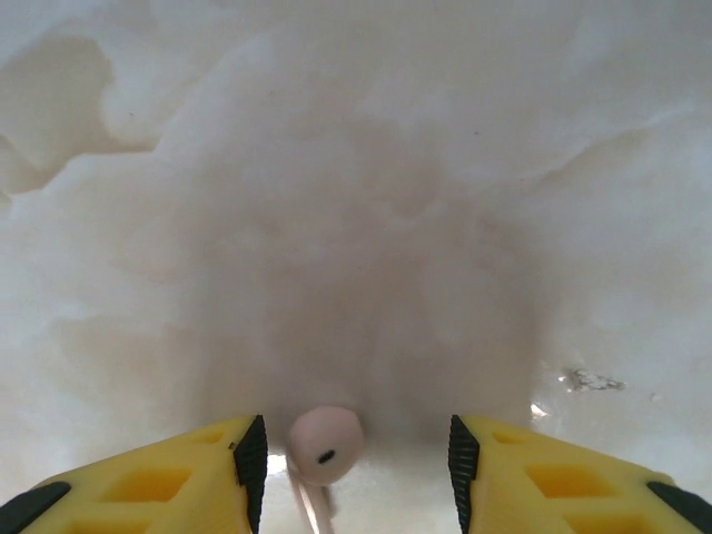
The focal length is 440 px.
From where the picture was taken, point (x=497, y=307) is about 92 millimeters away.
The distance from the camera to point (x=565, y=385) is 94 millimeters.
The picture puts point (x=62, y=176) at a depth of 92 millimeters.
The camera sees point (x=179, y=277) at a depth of 94 millimeters.
